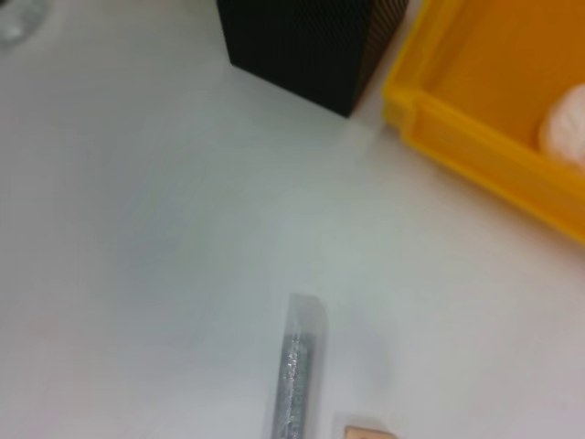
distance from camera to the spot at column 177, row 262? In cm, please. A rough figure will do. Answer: 27 centimetres.
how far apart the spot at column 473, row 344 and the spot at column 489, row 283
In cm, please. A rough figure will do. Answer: I get 3 centimetres.
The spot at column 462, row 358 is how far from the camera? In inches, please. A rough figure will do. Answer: The camera is 10 inches from the spot at column 462, row 358.
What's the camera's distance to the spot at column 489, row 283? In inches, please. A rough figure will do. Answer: The depth is 11 inches.
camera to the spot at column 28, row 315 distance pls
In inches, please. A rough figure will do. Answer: 10 inches from the camera.
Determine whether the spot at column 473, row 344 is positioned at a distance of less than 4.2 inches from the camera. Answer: No
